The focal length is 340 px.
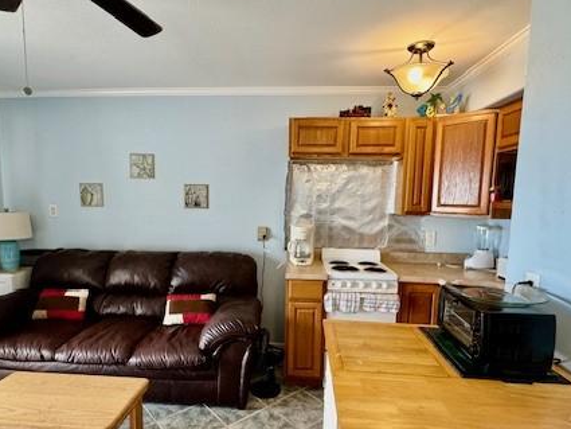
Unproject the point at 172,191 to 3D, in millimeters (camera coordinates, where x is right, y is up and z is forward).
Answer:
(-1099, 205, 3237)

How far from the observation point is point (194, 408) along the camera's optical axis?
7.35ft

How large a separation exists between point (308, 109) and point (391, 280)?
1.71 metres

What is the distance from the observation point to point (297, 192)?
313 cm

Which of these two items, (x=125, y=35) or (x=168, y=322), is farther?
(x=168, y=322)

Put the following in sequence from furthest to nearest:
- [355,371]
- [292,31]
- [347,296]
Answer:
[347,296] > [292,31] > [355,371]

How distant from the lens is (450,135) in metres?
2.62

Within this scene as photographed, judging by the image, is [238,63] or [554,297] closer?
[554,297]

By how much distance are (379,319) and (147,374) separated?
170 centimetres

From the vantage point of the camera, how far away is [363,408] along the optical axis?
97 centimetres

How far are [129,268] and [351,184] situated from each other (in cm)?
212

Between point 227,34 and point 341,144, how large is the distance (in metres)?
1.19

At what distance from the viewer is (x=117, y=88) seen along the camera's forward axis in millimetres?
3152

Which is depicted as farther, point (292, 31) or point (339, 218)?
point (339, 218)

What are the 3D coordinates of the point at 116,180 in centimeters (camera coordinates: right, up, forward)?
(-166, 31, 325)

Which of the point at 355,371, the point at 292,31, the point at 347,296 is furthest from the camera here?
the point at 347,296

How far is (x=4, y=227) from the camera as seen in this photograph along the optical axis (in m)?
2.90

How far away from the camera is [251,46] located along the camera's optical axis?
2293 millimetres

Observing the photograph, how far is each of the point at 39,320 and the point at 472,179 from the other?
3.54 m

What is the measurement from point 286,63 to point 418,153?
1.24 m

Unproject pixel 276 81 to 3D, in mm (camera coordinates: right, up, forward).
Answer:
(-89, 1128, 2981)

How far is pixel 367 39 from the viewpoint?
2189 mm

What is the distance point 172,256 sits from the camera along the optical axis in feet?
10.0
